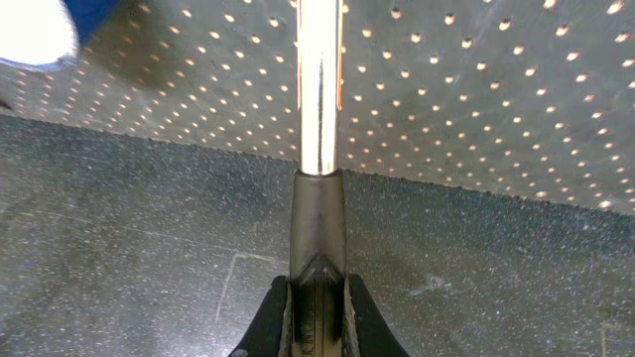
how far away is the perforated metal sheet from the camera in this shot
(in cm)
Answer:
19.3 centimeters
